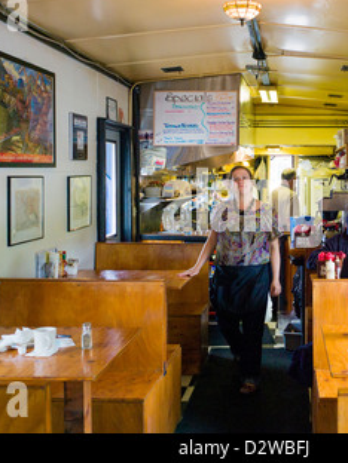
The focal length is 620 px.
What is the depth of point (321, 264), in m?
4.832
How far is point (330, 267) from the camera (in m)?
4.566
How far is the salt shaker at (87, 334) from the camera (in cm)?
271.5
